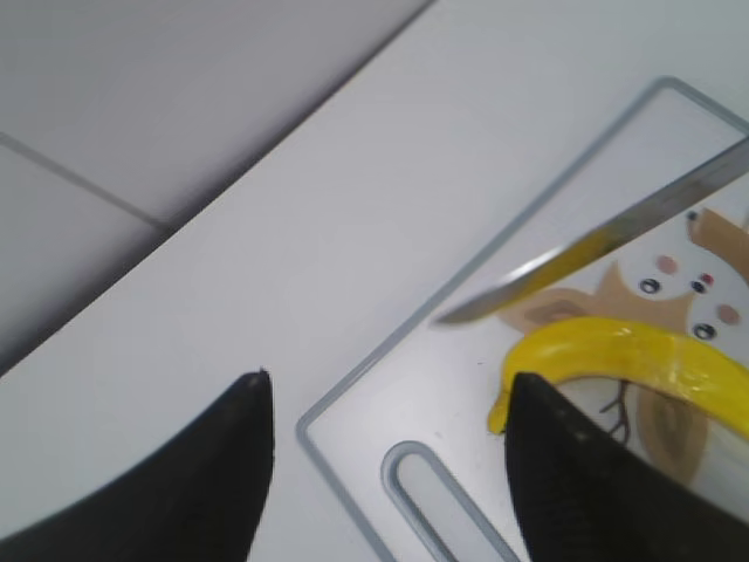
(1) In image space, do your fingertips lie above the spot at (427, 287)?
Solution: No.
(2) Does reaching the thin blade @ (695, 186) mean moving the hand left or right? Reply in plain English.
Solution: In this image, the thin blade @ (695, 186) sits on the gripper's right.
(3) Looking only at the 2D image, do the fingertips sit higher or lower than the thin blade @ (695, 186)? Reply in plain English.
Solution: The fingertips are lower in the 2D image.
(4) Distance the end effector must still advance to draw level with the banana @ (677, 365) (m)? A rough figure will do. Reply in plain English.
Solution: The axial distance from the jaws to the banana @ (677, 365) is 0.18 meters.
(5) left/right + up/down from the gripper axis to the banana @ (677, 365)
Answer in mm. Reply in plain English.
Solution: Aligning the claw with the banana @ (677, 365) in the gripper's own frame takes 161 millimeters right and 91 millimeters down.
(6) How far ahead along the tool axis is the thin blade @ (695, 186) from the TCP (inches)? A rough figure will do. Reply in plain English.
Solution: Moving straight along its axis, the tool tip reaches the level of the thin blade @ (695, 186) after 11 inches.
